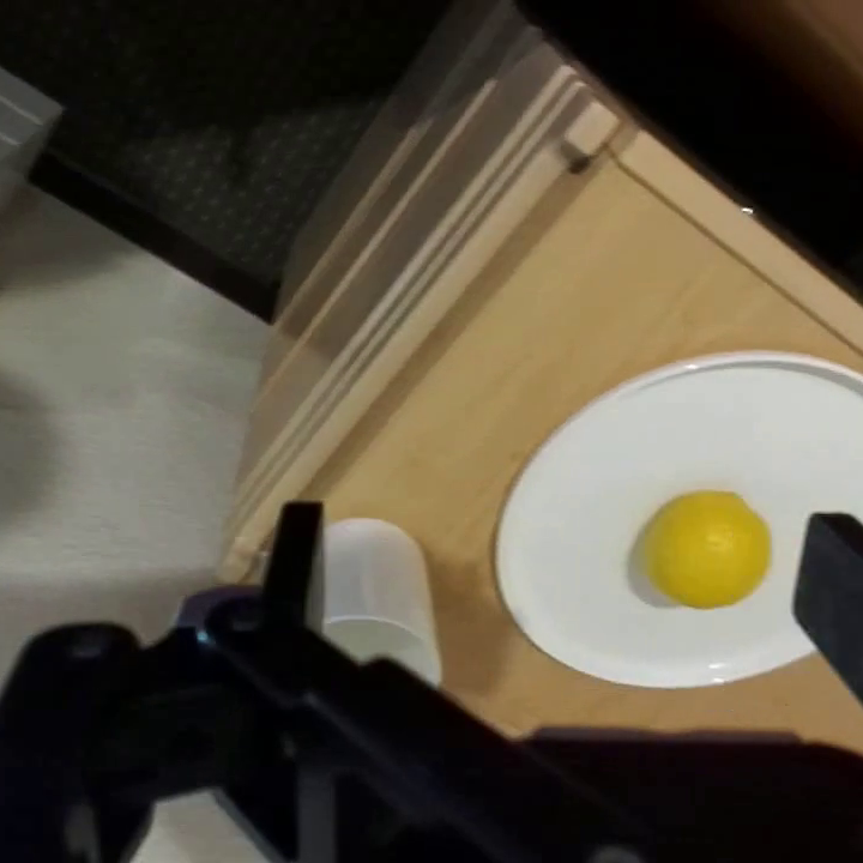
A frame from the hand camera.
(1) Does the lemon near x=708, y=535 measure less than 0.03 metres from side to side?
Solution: nope
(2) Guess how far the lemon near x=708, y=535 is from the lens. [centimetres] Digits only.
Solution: 50.8
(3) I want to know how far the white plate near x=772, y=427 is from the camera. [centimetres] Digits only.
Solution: 51.6
